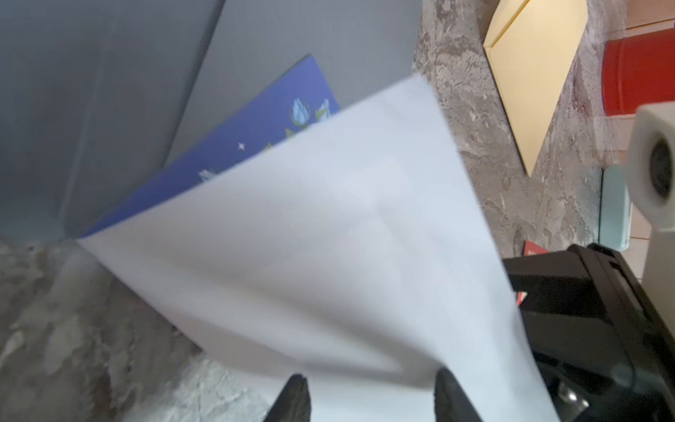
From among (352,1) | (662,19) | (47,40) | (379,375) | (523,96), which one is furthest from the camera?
(662,19)

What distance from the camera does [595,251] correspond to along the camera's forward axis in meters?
0.156

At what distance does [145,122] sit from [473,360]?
0.344ft

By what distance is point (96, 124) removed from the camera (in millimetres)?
88

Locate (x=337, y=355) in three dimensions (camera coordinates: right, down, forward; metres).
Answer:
(0.001, 0.038, 0.103)

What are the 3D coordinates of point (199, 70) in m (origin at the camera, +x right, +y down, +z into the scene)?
(-0.037, -0.037, 0.100)

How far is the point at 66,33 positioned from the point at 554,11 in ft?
1.057

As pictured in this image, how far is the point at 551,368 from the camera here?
119mm

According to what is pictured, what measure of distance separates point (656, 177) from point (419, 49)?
0.353 ft

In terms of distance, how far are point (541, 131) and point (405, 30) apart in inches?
7.01

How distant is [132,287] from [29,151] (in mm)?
36

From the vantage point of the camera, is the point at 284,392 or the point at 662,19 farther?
the point at 662,19

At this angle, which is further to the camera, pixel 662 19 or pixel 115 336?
pixel 662 19

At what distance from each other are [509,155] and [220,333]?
8.38 inches

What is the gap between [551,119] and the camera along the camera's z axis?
28.6cm

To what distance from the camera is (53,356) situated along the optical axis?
8.9 centimetres

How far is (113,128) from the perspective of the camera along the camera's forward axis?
9.0 cm

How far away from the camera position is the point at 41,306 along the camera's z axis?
0.086 m

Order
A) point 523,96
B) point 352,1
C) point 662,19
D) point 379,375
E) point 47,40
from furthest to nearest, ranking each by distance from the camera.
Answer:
point 662,19 → point 523,96 → point 352,1 → point 379,375 → point 47,40

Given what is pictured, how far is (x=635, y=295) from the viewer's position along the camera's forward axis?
0.426 feet

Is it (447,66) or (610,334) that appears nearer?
(610,334)

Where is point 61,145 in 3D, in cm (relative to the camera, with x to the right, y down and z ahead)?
(-6.0, -1.4, 8.4)

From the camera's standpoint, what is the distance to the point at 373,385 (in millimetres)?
108
